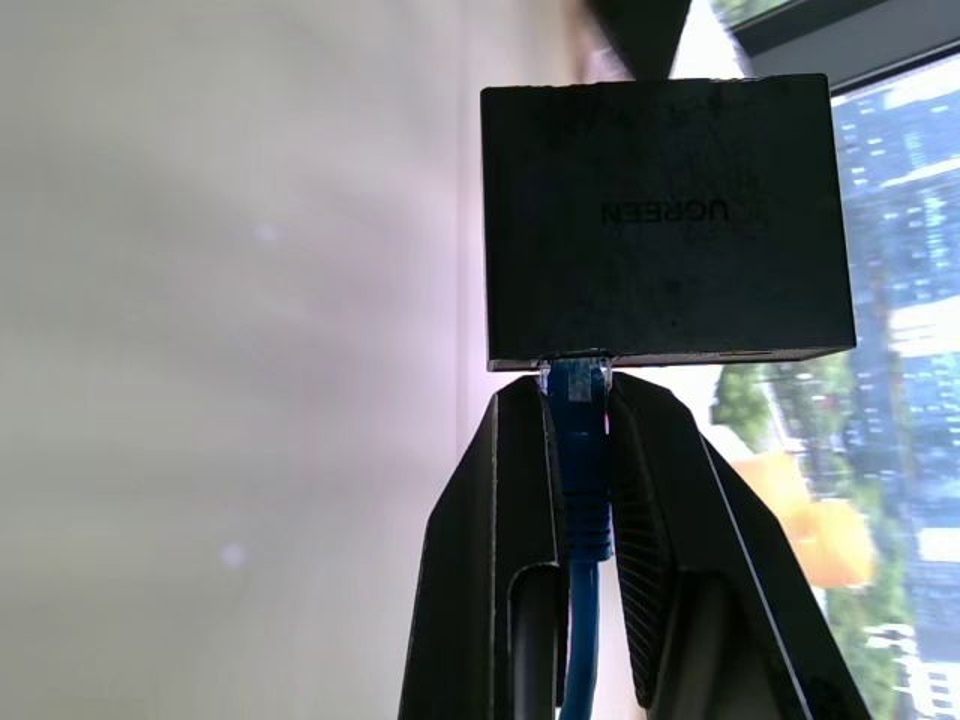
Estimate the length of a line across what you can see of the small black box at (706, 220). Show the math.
Physical size ~ 5.8 cm
Opposite edges: (486, 230), (840, 215)
Apparent size = sqrt((840 - 486)**2 + (230 - 215)**2) = 354 px
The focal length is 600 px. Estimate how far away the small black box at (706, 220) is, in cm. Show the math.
Distance from the camera = focal length * physical size / apparent size = 600 * 5.8 / 354 = 9.8 cm
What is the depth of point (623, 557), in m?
0.077
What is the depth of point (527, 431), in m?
0.083
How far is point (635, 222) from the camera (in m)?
0.095
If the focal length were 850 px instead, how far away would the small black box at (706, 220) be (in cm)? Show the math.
Distance from the camera = focal length * physical size / apparent size = 850 * 5.8 / 354 = 13.9 cm
